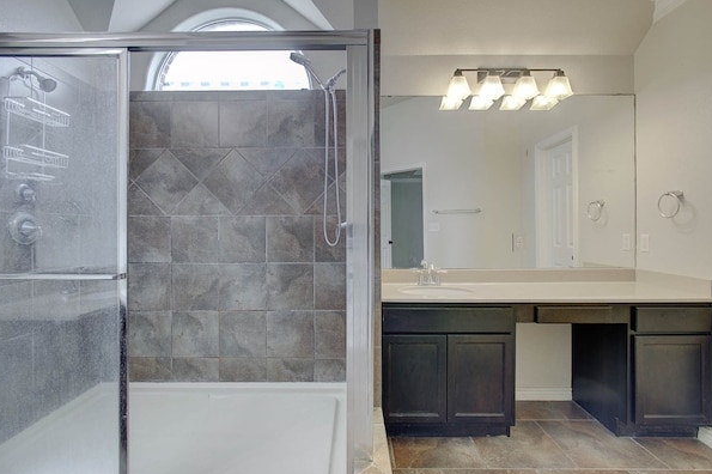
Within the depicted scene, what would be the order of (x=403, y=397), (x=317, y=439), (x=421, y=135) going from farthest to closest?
(x=421, y=135) → (x=403, y=397) → (x=317, y=439)

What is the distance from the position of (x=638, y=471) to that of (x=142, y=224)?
2.82 metres

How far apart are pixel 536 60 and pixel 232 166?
205 centimetres

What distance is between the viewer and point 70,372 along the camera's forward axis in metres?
1.66

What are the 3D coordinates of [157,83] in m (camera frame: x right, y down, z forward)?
(-1.21, -0.93, 2.48)

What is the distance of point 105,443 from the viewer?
1599 millimetres

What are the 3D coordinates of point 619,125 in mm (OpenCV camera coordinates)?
(1728, -735, 2715)

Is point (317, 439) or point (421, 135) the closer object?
point (317, 439)

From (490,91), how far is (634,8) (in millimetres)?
982

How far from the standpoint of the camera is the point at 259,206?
2285mm

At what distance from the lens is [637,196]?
8.82ft

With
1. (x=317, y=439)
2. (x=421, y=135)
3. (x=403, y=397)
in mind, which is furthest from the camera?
(x=421, y=135)

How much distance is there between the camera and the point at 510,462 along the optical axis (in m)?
2.09

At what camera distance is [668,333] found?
221cm

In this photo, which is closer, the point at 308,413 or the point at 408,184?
the point at 308,413

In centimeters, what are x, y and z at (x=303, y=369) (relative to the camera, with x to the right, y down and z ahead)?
(-30, 74, 231)

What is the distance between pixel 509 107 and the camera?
8.88 ft

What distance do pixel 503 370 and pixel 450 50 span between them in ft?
6.47

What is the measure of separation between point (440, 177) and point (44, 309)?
7.26 ft

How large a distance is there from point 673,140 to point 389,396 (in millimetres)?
2207

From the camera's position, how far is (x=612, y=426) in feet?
7.76

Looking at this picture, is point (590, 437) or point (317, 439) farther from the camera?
point (590, 437)

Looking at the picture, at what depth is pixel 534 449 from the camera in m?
2.21
